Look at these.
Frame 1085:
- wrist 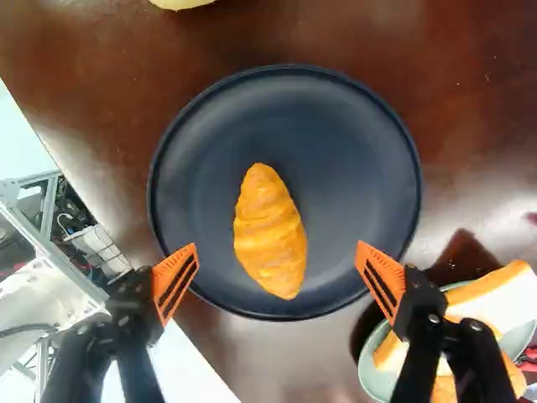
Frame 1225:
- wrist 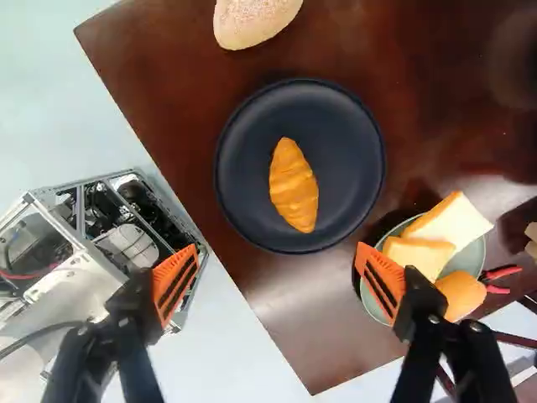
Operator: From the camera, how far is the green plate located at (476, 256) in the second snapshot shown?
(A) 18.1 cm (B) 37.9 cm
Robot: (B)
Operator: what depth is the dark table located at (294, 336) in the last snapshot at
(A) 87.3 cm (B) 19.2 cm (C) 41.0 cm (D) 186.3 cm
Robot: (C)
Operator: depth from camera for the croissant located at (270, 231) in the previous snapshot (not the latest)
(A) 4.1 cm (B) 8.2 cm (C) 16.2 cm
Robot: (C)
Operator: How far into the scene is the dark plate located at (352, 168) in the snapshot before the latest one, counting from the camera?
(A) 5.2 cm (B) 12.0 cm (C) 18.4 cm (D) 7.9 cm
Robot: (C)
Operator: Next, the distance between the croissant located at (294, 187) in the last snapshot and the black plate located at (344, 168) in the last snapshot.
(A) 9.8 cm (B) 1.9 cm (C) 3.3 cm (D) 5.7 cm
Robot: (A)
